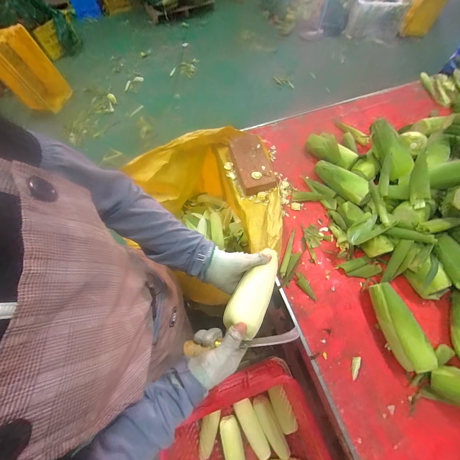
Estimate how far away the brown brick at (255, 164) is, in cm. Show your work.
Opposite edges: (241, 135), (261, 191)
Actual span ≈ 21.7 cm
Span in the image = √((261 − 241)² + (191 − 135)²) = 59 px
Focal length ≈ 200 px
Depth = focal length × actual span / span in the image = 200 × 21.7 / 59 = 73.6 cm
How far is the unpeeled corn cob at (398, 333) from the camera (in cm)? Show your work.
Opposite edges: (373, 285), (425, 372)
Actual span ≈ 24.9 cm
Span in the image = √((425 − 373)² + (372 − 285)²) = 101 px
Depth = focal length × actual span / span in the image = 200 × 24.9 / 101 = 49.3 cm
